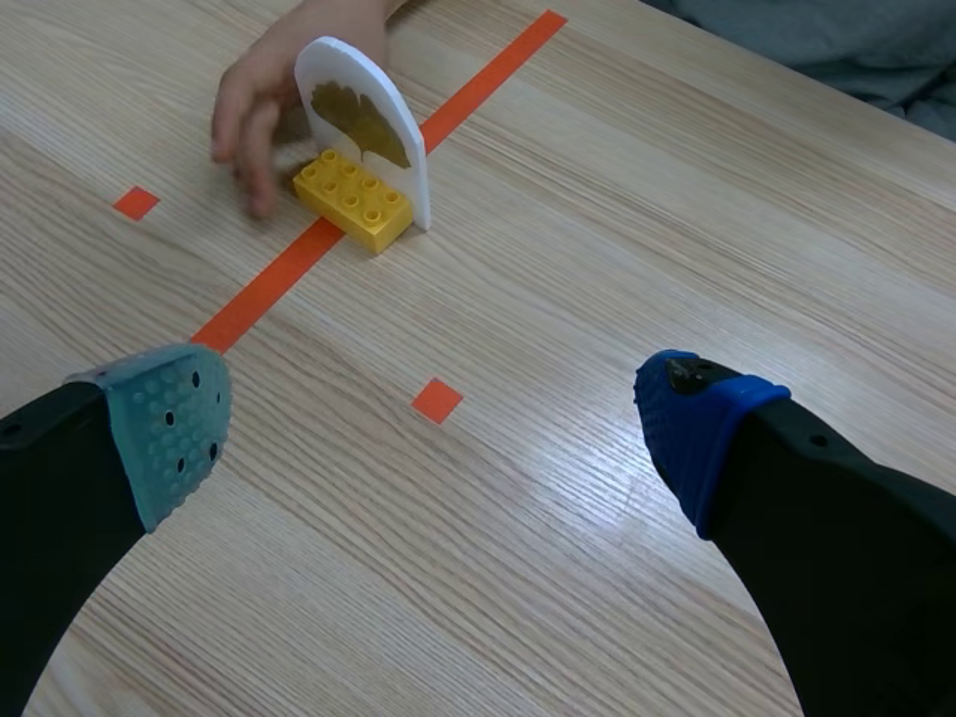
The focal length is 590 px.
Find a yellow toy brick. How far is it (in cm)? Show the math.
Position in the image: (374, 212)
Edge pixels: (306, 166), (400, 232)
Size in the image = sqrt((400 - 306)**2 + (232 - 166)**2) = 115 px
True size ~ 6.8 cm
Distance = focal length * true size / size in the image = 590 * 6.8 / 115 = 34.9 cm
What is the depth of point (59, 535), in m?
0.079
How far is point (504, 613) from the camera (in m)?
0.261
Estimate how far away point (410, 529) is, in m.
0.274
